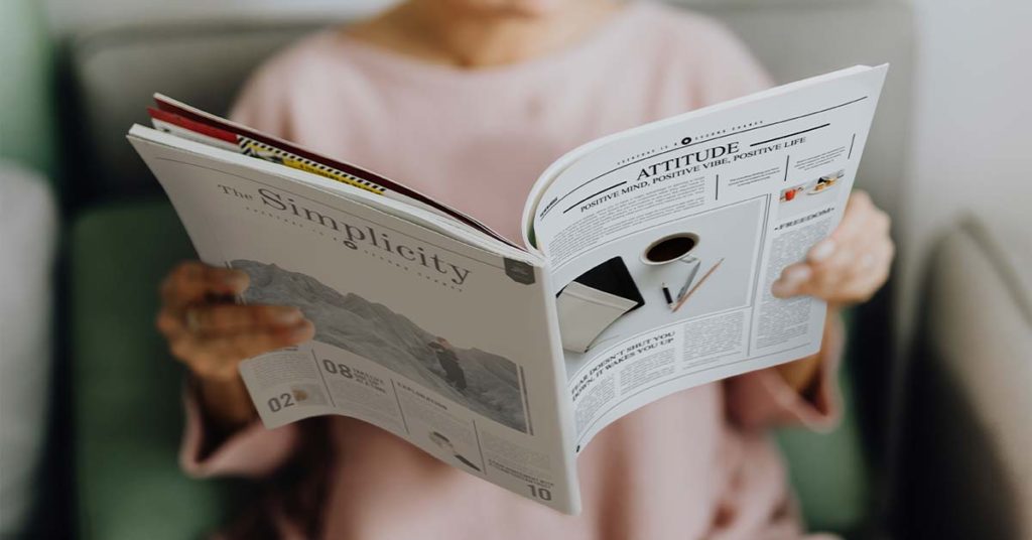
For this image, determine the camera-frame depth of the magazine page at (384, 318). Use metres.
around 0.806 m
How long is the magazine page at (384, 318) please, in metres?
around 0.300 m
